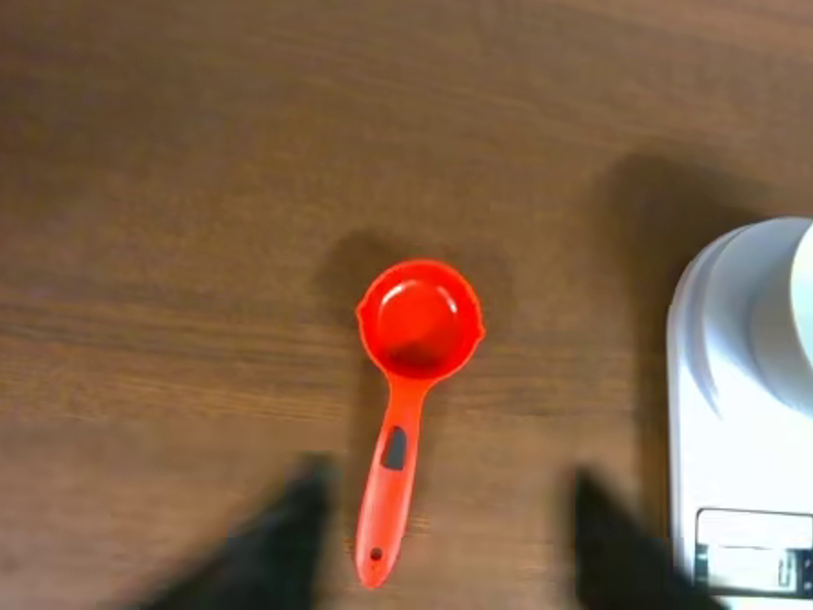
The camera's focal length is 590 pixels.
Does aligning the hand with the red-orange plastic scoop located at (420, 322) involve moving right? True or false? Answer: False.
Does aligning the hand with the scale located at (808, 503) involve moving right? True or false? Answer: True.
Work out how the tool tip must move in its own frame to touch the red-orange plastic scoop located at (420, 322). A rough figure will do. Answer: 2 cm to the left, 8 cm down, 19 cm forward.
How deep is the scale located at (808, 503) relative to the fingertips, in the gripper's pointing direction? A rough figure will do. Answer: 15 cm.
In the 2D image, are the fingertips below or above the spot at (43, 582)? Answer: Above.
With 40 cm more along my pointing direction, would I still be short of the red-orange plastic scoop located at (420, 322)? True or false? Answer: False.
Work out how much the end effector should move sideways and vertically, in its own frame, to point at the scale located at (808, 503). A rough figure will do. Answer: 18 cm to the right, 16 cm down.
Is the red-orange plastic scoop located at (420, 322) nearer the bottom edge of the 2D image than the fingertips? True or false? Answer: False.
